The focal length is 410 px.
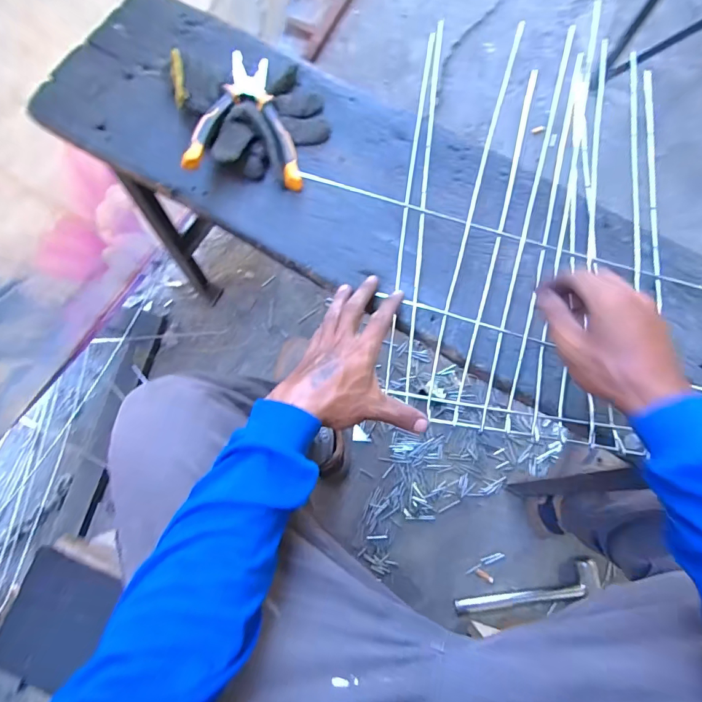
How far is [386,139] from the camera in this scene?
500mm

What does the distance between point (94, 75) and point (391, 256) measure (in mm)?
460

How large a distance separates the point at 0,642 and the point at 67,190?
27.86 inches

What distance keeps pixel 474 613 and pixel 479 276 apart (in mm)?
623

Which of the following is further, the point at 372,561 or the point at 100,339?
the point at 100,339

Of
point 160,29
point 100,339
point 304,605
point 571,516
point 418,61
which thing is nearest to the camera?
point 304,605

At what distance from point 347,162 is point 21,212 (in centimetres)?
59.5

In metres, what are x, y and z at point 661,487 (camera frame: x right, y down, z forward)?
(0.208, 0.091, 0.273)

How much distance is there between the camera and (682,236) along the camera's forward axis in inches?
36.33

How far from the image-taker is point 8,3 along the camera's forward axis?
559 mm

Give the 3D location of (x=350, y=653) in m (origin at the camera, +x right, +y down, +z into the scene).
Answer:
(-0.001, 0.262, 0.353)

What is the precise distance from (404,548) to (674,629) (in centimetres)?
48.9

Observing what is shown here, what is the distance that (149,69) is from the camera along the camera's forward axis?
0.53m

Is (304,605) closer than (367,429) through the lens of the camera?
Yes

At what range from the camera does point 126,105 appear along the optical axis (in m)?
0.51

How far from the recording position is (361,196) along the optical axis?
47.8cm

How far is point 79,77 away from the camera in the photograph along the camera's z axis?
1.742ft

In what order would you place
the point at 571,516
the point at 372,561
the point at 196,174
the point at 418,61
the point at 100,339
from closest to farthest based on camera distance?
the point at 196,174
the point at 571,516
the point at 372,561
the point at 100,339
the point at 418,61

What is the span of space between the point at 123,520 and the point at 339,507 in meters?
0.50

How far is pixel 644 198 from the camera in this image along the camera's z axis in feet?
1.57

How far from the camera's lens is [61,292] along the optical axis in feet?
2.52

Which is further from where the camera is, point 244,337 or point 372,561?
point 244,337

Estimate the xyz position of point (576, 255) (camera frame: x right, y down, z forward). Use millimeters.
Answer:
(249, -105, 448)
